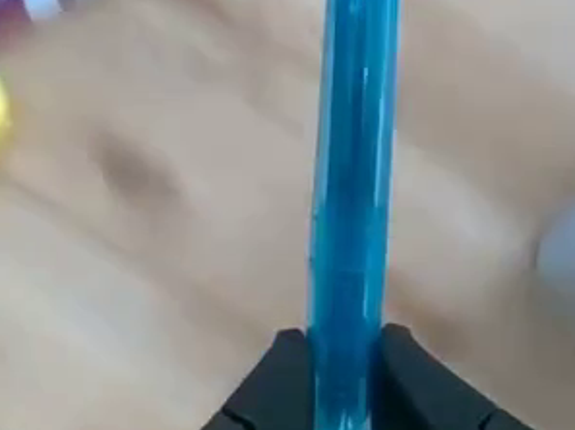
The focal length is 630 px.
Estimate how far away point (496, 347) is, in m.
0.247
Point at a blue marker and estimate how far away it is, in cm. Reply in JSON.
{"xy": [361, 20], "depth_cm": 9.0}
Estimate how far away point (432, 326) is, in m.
0.246
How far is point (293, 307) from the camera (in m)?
0.245
